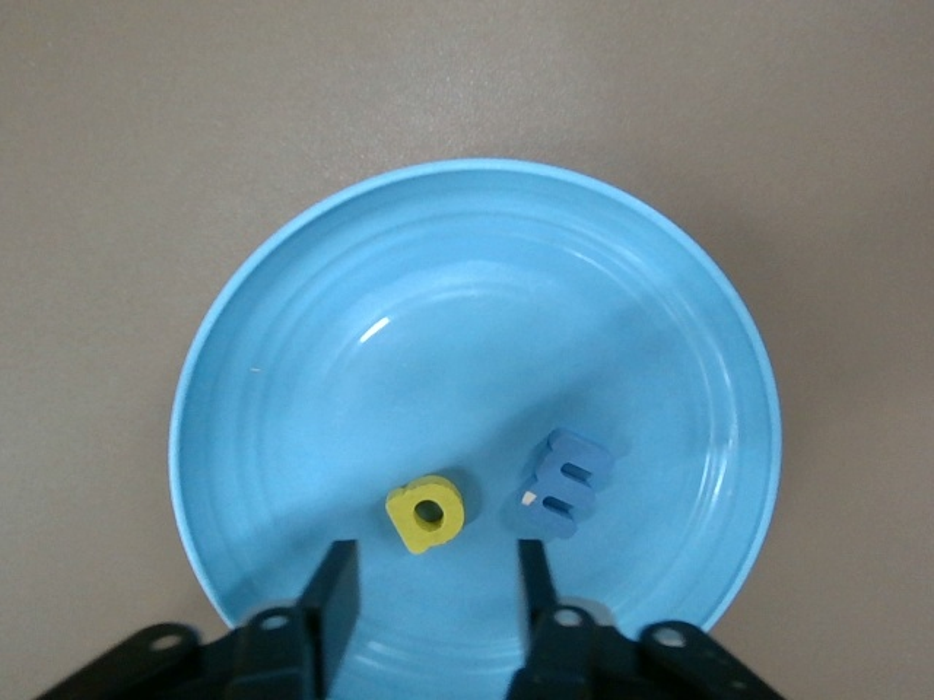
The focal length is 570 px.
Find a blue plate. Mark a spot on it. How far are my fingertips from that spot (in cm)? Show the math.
Where the fingertips would meet: pixel (436, 570), depth ≈ 16.4 cm
Blue plate: pixel (456, 309), depth ≈ 19.4 cm
Ahead = object depth - fingertip depth = 19.4 - 16.4 = 3.0 cm
Right of the fingertips ≈ 0.5 cm
Down from the fingertips ≈ -7.8 cm
Distance = √(ahead² + right² + down²) = √(3.0² + 0.5² + (-7.8)²) = 8.4 cm
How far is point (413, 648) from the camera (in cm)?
20.8
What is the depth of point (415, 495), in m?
0.196
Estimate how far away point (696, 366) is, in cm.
19.0
